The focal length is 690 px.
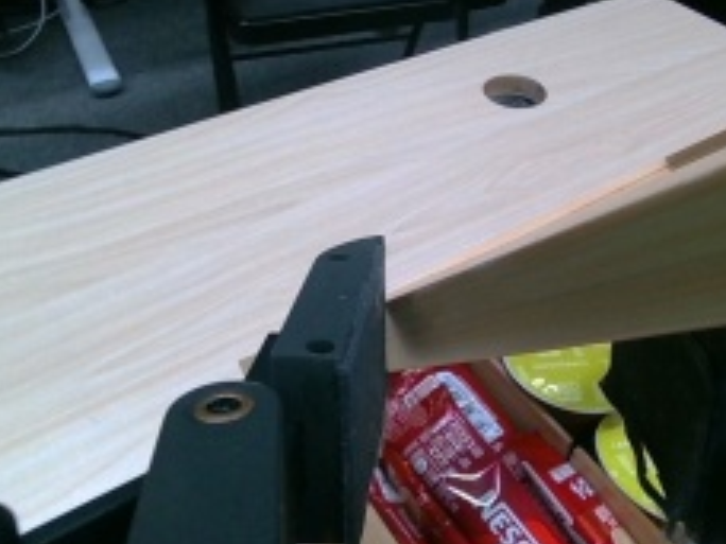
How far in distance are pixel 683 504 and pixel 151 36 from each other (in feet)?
6.72

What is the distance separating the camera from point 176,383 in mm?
346

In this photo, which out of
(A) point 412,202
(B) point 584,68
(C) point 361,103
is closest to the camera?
(A) point 412,202

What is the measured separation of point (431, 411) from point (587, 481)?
5.7cm

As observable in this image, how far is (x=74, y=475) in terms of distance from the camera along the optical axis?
0.31 m

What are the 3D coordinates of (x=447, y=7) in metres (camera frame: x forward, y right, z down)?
(1.175, 0.147, -0.455)

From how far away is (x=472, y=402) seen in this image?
0.24 m

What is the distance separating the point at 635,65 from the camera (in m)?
0.56

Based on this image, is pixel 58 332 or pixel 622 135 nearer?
pixel 58 332

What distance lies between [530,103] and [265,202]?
22.3cm

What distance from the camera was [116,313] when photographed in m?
0.38

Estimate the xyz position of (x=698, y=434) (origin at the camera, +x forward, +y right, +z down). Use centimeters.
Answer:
(7.4, 3.8, 1.8)

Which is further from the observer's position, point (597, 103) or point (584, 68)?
point (584, 68)

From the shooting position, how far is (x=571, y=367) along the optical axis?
0.25 metres

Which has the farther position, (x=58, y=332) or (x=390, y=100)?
(x=390, y=100)

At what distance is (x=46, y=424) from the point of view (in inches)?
13.10

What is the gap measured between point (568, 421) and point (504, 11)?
195.0 centimetres

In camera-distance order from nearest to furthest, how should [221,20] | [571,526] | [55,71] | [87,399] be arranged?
[571,526] → [87,399] → [221,20] → [55,71]

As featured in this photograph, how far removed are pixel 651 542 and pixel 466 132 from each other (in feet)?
1.12

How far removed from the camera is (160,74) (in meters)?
1.78

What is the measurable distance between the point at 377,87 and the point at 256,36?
26.28 inches

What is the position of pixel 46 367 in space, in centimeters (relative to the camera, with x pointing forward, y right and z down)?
(35.6, -15.2, 4.6)

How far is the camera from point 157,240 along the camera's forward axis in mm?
419
